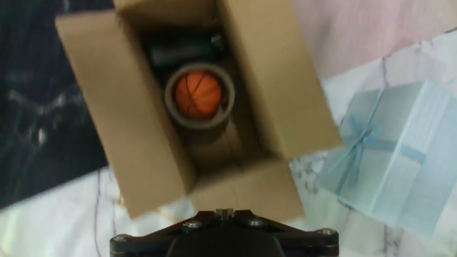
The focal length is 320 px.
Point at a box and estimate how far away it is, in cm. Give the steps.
Pixel: (159, 175)
Edges: (103, 144), (313, 68)
Size in the image = √((313 - 103)² + (144 - 68)²) = 223 px
Physical size ≈ 19.9 cm
Depth = focal length · physical size / size in the image = 320 · 19.9 / 223 = 28.6 cm
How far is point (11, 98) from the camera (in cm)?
43.3
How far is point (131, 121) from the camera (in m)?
0.296
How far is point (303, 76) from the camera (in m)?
0.287
